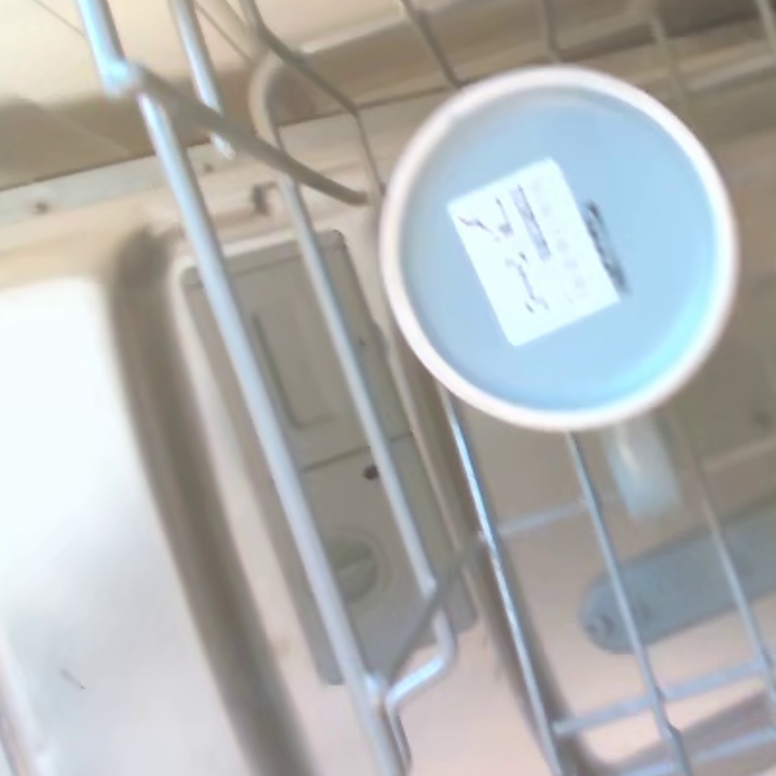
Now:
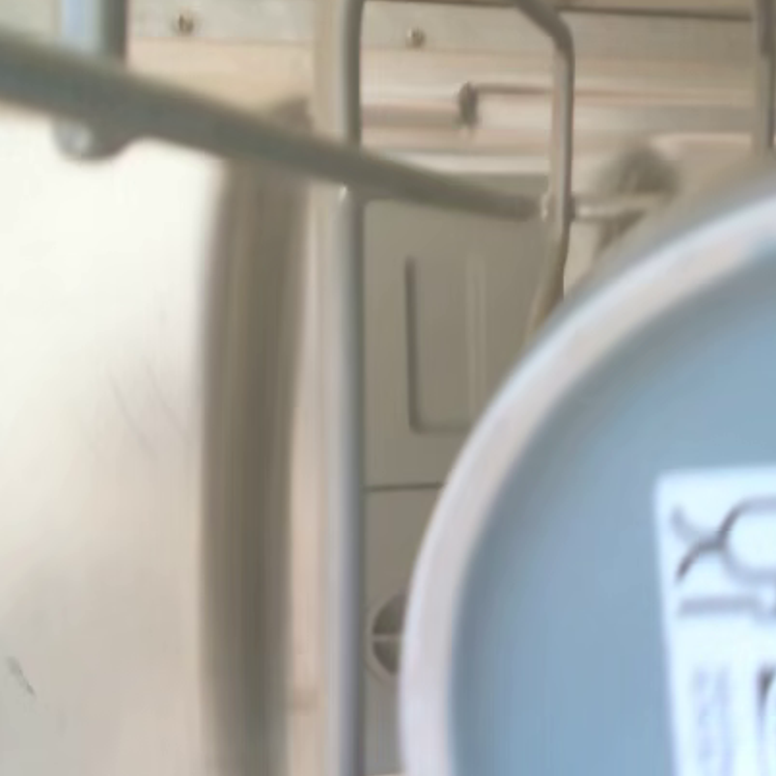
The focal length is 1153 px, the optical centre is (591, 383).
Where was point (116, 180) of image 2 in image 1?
[30, 322]
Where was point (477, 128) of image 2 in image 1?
[270, 214]
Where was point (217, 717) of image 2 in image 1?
[221, 672]
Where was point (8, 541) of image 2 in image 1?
[33, 594]
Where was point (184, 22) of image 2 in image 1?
[39, 205]
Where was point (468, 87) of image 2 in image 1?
[255, 188]
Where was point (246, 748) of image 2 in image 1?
[249, 689]
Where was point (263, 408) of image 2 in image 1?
[183, 449]
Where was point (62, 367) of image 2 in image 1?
[33, 461]
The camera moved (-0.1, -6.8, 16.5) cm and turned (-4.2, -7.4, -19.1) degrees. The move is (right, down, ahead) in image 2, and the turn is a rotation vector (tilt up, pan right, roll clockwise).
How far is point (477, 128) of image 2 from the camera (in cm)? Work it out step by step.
In image 1: (270, 214)
Lens distortion: small
With the camera's turn undone = (270, 214) rotated by (4.2, 7.4, 19.1) degrees = (505, 62)
Shift in y = 62 - 128 = -66 px
Pixels from centre = 62 - 383 = -321 px
Depth = (focal length · move down - pixels from centre · move ahead) / shift = (1153 · (-6.8) - (-321) · 16.5) / (-66) = (-7840.4 - (-5296.5)) / (-66) = -2543.9 / (-66) = 38.5 cm
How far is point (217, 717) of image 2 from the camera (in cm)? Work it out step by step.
In image 1: (221, 672)
Lens distortion: small
With the camera's turn undone = (221, 672) rotated by (4.2, 7.4, 19.1) degrees = (324, 471)
Shift in y = 471 - 717 = -246 px
Pixels from centre = 471 - 383 = 88 px
Depth = (focal length · move down - pixels from centre · move ahead) / shift = (1153 · (-6.8) - 88 · 16.5) / (-246) = (-7840.4 - 1452) / (-246) = -9292.4 / (-246) = 37.8 cm
